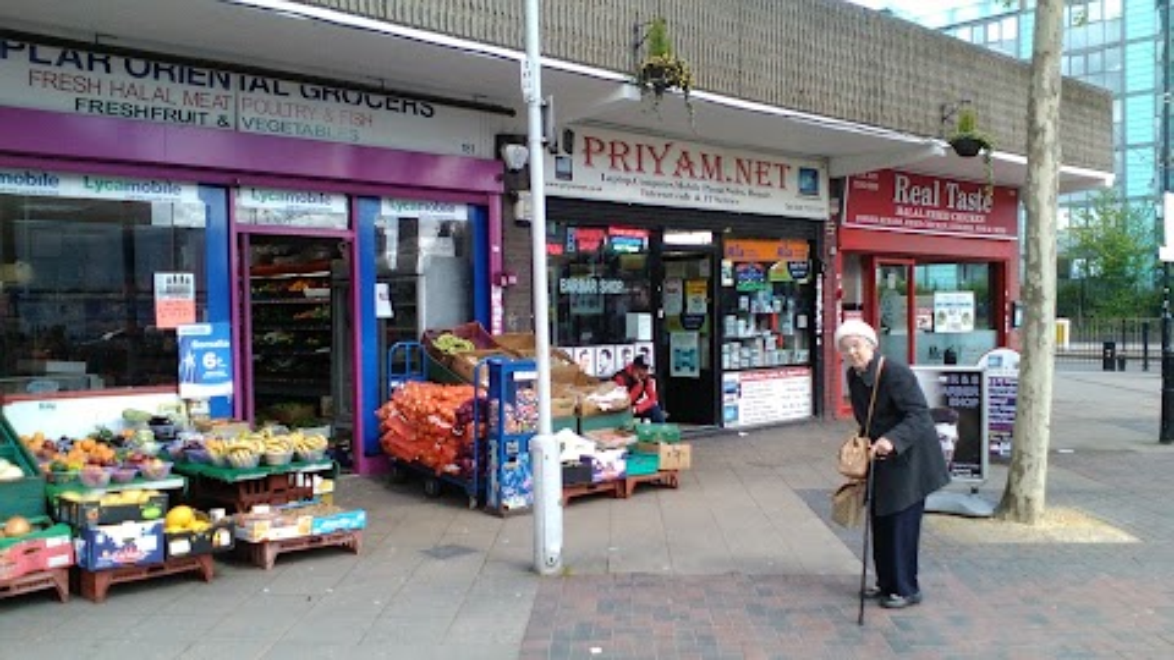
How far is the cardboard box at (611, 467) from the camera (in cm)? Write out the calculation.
Opposite edges: (591, 463), (626, 463)
Actual size ≈ 30.3 cm
Size in pixels = 626 − 591 = 35 px
Focal length ≈ 1000 px
Depth = focal length × actual size ÷ size in pixels = 1000 × 30.3 ÷ 35 = 865.7 cm
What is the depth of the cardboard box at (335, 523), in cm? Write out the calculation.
Opposite edges: (311, 525), (367, 518)
Actual size ≈ 38.1 cm
Size in pixels = √((367 − 311)² + (525 − 518)²) = 56 px
Depth = focal length × actual size ÷ size in pixels = 1000 × 38.1 ÷ 56 = 680.4 cm
